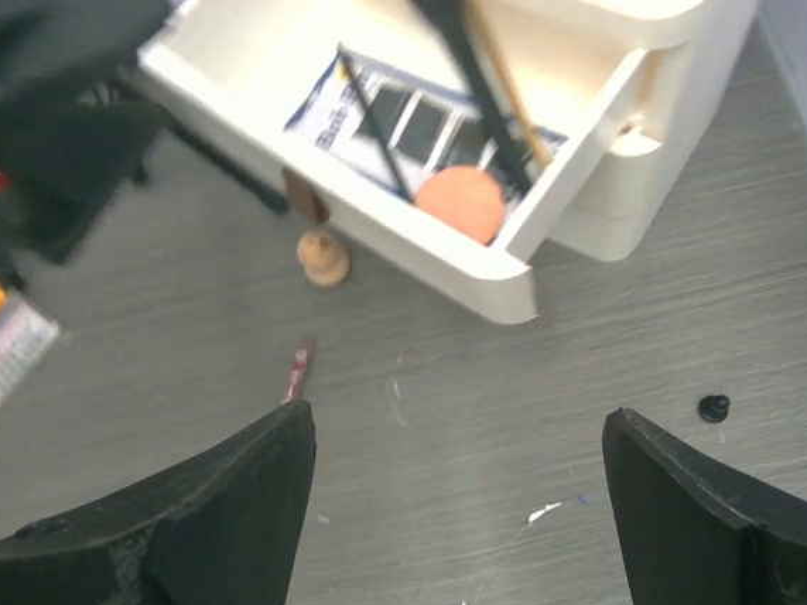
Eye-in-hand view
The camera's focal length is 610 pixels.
Question: To crop this photo so the pink round compact at column 461, row 201 is cut out but the small black cap at column 714, row 409 stays in, which side should be trimmed: left or right?
Answer: left

Question: If the small black cap at column 714, row 409 gets towed away from the middle of the image, which side goes last, left or right?
Answer: left

Question: Suppose the image is a map with north at the top. Is the small black cap at column 714, row 409 north of the pink round compact at column 461, row 201?
Answer: no

